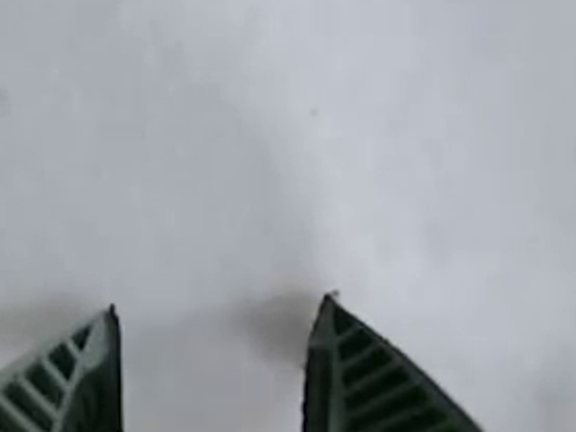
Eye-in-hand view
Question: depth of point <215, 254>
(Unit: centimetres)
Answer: 12.9 cm

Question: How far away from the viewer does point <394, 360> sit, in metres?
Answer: 0.111 m

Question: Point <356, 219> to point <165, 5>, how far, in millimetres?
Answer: 39 mm

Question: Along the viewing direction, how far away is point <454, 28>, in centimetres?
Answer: 12.7 cm

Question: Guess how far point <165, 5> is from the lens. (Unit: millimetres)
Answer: 121 mm

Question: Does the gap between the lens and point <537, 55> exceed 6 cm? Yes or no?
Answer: Yes

